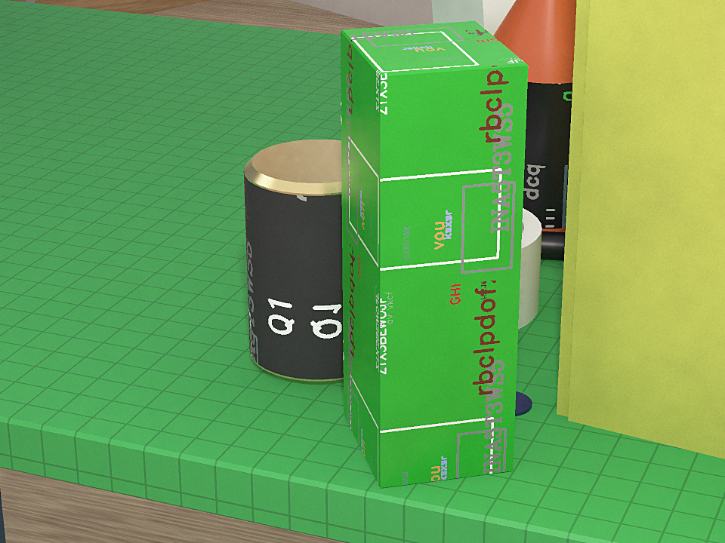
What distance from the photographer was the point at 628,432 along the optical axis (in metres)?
0.796

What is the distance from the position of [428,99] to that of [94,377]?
0.270m

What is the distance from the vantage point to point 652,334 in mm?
771

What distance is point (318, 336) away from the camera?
83.1 centimetres

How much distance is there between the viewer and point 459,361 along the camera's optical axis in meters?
0.735

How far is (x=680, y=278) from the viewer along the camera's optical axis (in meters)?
0.754

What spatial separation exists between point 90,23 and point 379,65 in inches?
34.26

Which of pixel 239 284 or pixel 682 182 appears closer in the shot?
pixel 682 182

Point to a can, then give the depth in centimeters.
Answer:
(295, 260), 81.6 centimeters

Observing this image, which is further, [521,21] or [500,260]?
[521,21]

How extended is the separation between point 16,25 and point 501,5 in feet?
1.811

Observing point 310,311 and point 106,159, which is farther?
point 106,159

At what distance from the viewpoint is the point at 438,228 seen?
0.707m

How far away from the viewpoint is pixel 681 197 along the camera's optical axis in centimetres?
73.9

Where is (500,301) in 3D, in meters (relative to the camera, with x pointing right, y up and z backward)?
(0.061, -0.013, -0.728)

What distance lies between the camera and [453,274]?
71.7cm

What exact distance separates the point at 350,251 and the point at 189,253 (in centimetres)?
26.4

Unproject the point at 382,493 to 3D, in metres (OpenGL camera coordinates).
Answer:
(0.009, -0.101, -0.748)
